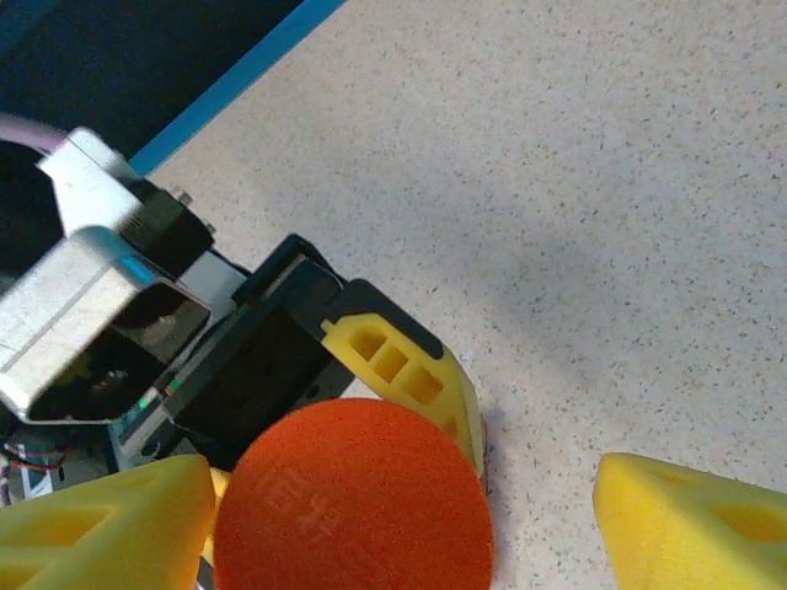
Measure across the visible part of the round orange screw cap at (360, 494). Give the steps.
True size ≈ 4.6 cm
Edge pixels: (226, 494), (483, 494)
Apparent size = 483 − 226 = 257 px
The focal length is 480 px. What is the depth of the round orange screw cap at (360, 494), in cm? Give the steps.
Distance = focal length × true size / apparent size = 480 × 4.6 / 257 = 8.6 cm
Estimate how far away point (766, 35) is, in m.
0.379
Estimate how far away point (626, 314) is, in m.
0.346
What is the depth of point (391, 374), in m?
0.153
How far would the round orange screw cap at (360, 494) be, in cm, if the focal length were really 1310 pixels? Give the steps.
Distance = focal length × true size / apparent size = 1310 × 4.6 / 257 = 23.4 cm
